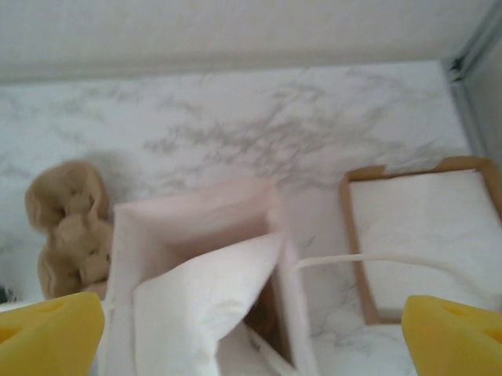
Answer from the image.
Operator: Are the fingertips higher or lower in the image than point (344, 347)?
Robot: higher
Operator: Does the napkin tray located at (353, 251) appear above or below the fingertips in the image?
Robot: above
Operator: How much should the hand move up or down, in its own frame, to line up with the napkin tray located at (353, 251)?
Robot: down 7.3 inches
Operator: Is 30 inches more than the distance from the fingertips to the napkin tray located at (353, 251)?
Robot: yes
